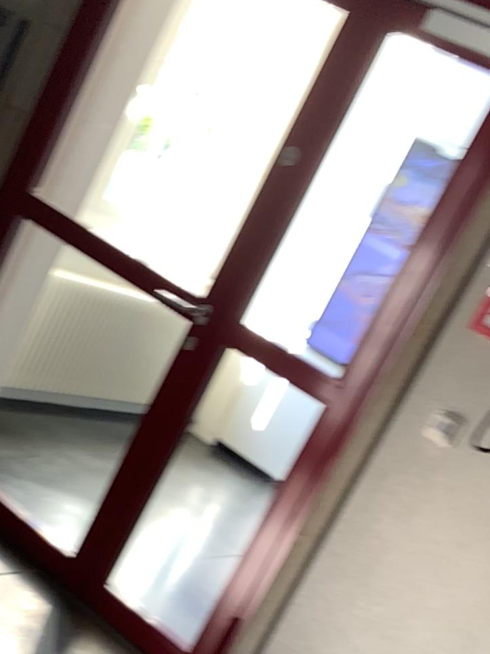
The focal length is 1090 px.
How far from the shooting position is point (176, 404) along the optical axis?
353 centimetres

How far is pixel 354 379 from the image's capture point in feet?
10.4

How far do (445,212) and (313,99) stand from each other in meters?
0.57

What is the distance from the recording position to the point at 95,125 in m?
4.48

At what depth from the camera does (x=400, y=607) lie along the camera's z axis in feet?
9.82

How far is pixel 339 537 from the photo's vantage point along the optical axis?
3106mm

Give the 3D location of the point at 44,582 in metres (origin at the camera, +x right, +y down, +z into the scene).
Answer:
(-0.67, 0.85, 3.55)

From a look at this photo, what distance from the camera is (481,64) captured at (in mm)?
3148

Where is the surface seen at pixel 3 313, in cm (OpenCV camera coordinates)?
(-99, -5, 449)

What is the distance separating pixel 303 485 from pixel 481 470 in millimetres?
563

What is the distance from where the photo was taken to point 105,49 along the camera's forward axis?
431 cm

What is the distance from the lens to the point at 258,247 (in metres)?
3.43

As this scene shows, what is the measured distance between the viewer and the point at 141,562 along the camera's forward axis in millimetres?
4364

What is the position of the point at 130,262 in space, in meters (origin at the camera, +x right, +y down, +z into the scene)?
(-0.40, -0.22, 3.82)
